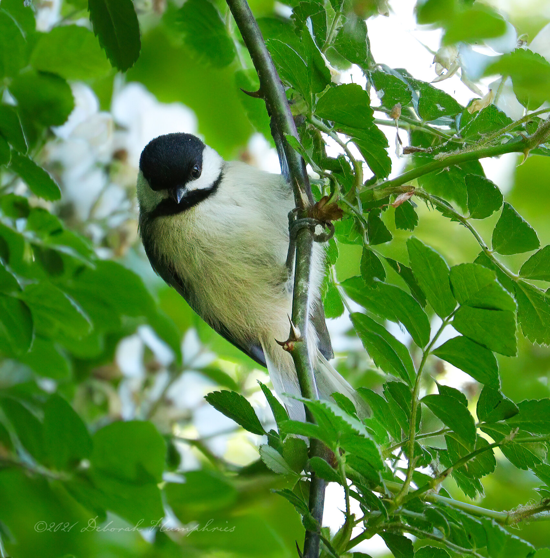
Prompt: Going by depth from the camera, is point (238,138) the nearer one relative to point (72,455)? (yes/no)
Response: No

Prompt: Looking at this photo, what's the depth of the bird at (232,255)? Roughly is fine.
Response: 26 centimetres

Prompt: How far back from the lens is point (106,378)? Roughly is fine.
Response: 32 centimetres

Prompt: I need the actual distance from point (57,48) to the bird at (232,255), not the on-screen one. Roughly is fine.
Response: 7 centimetres

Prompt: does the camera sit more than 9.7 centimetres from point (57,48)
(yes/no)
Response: Yes

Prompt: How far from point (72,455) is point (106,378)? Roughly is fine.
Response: 10 centimetres

